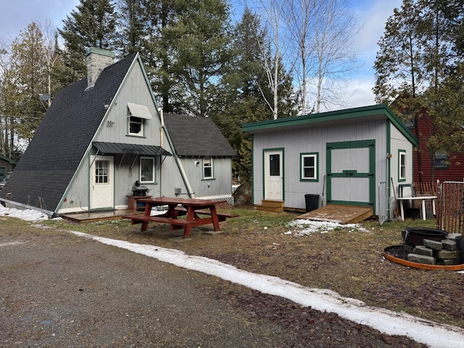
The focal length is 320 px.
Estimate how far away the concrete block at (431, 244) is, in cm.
506.6
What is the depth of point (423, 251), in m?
5.172
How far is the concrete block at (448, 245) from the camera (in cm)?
499.2
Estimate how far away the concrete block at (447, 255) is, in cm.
496.1
